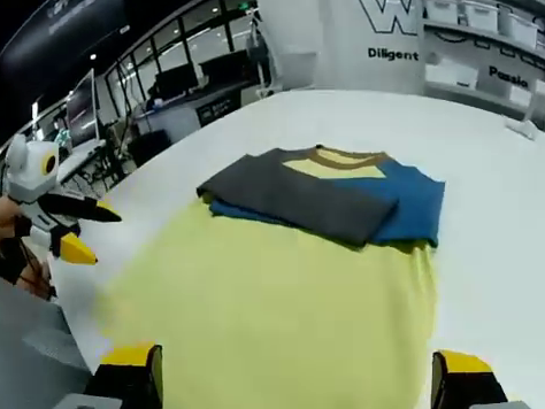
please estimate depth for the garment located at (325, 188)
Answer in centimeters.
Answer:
32.4
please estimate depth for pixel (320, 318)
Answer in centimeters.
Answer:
17.6
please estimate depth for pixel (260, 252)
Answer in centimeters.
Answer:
25.5
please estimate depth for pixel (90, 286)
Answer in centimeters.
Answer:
27.5
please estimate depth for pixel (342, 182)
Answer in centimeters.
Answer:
33.0
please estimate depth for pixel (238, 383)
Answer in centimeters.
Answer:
14.4
